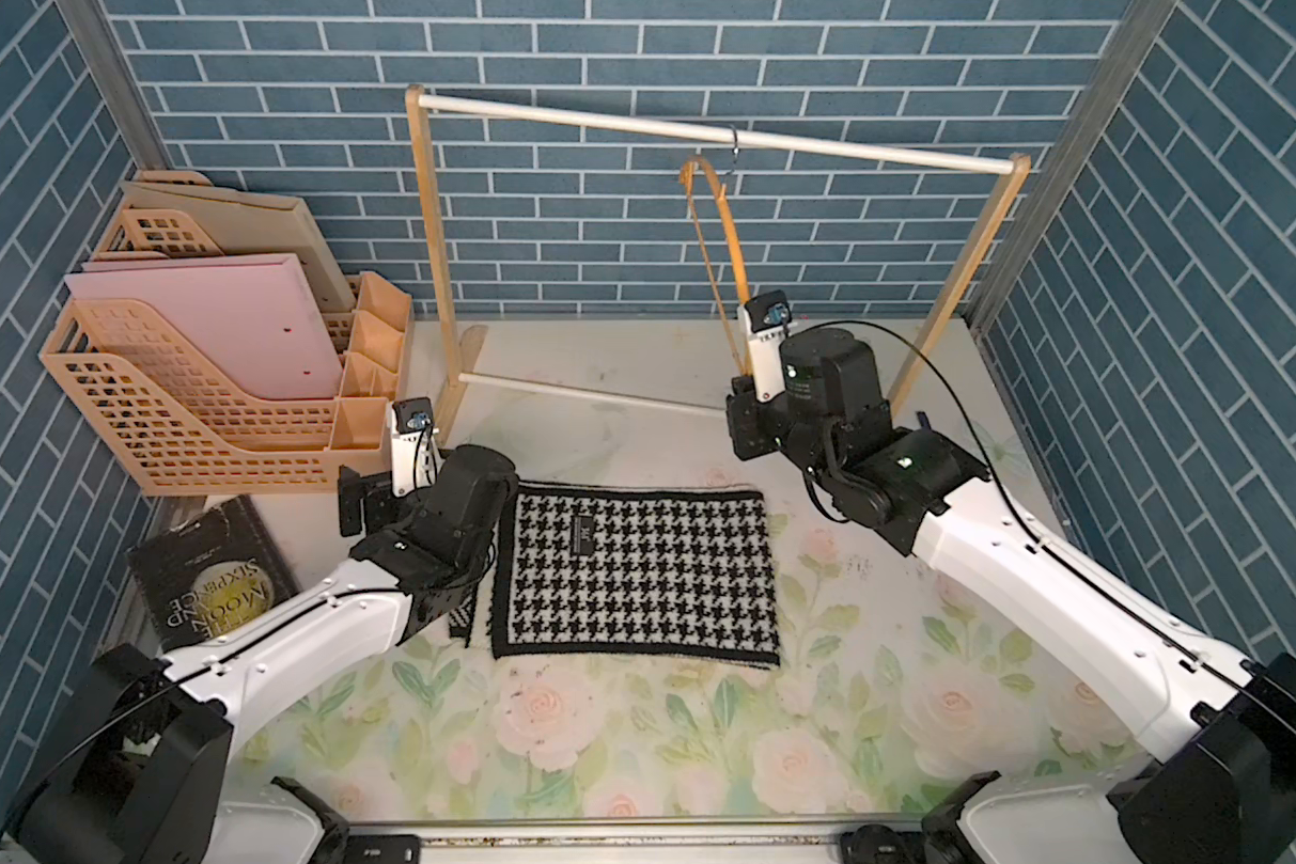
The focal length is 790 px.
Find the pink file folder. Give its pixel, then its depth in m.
(251, 326), 0.929 m
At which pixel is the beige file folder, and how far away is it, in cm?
(246, 223), 96.6 cm
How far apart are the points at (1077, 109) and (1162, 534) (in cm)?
52.8
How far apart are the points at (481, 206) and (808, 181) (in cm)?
45.3
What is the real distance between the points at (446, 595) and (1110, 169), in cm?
95.1
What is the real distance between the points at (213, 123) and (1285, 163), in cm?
117.0
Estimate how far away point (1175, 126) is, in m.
0.870
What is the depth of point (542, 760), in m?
0.828
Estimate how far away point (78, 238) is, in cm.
89.8
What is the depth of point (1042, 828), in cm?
57.1
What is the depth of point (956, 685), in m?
0.876
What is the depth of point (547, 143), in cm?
103.5
